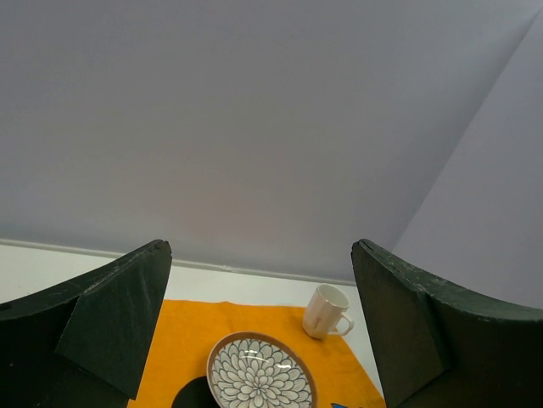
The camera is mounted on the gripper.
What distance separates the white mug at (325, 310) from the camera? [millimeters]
That's 739 millimeters.
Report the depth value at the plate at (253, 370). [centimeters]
It's roughly 61.5 centimeters from the lens.
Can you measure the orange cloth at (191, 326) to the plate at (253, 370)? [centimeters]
Roughly 14.8 centimeters in a straight line.
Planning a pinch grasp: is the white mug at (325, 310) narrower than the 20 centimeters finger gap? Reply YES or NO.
YES.
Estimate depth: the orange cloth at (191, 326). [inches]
It's 25.8 inches away.
